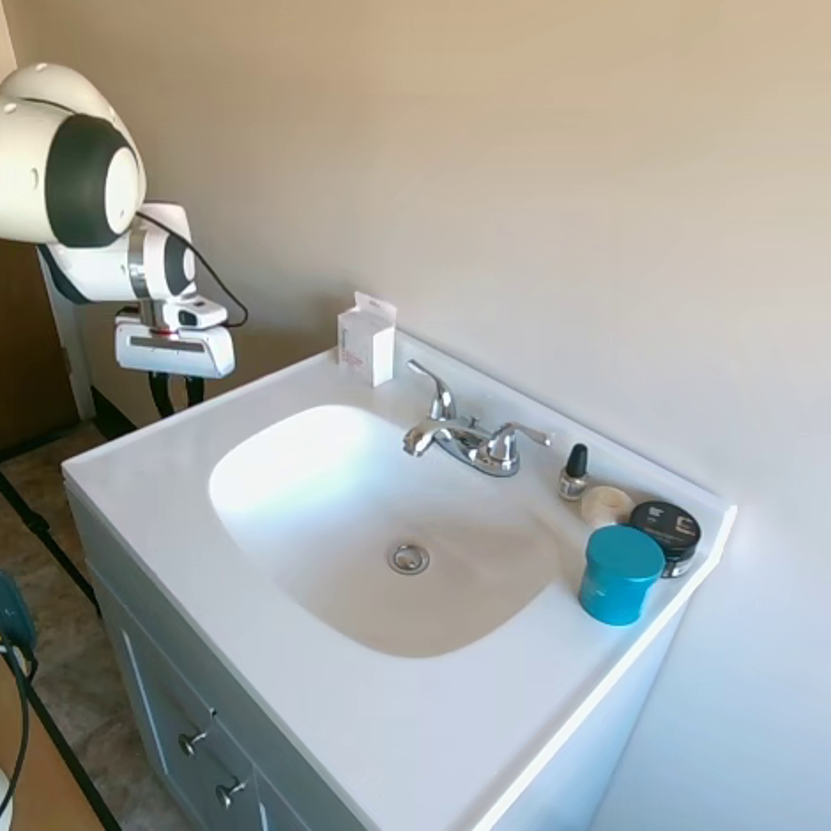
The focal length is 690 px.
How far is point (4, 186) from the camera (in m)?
0.505
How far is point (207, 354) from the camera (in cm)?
102.9
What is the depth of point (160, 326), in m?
1.017
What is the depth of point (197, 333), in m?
1.014
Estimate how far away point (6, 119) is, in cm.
50.3
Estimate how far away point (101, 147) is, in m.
0.516
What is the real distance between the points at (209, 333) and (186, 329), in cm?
3.7
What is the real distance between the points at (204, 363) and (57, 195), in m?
0.538
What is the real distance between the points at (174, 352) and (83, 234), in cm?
52.7
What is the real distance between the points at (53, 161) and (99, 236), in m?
0.063
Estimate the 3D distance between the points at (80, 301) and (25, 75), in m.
0.389
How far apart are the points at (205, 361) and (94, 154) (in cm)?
54.0
